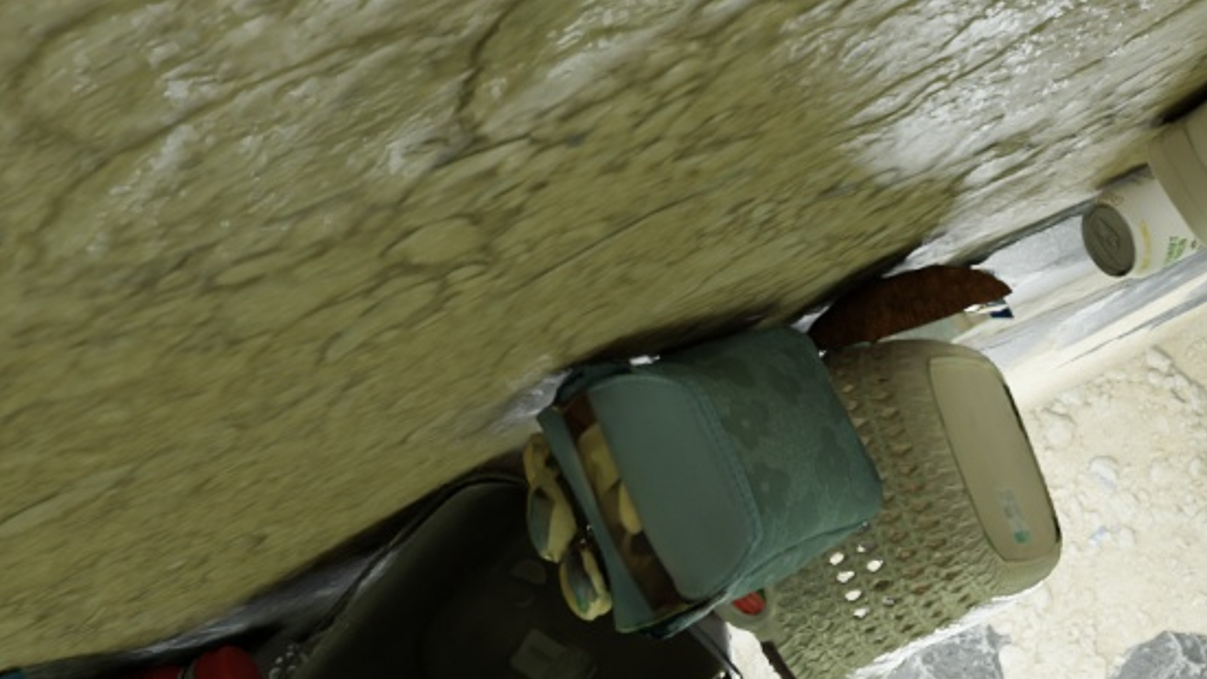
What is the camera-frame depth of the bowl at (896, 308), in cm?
101.5
